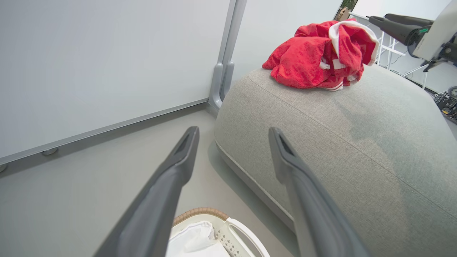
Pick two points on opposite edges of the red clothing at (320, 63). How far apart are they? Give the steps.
Physical size ≈ 14.2 cm
Endpoints: (317, 24), (323, 87)
Size in pixels = √((323 − 317)² + (87 − 24)²) = 63 px
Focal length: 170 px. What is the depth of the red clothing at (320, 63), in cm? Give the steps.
Depth = focal length × physical size / size in pixels = 170 × 14.2 / 63 = 38.3 cm
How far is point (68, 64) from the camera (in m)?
0.361
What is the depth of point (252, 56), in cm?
83.3
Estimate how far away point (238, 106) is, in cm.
42.7
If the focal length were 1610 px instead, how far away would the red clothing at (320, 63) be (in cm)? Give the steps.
Depth = focal length × physical size / size in pixels = 1610 × 14.2 / 63 = 362.9 cm
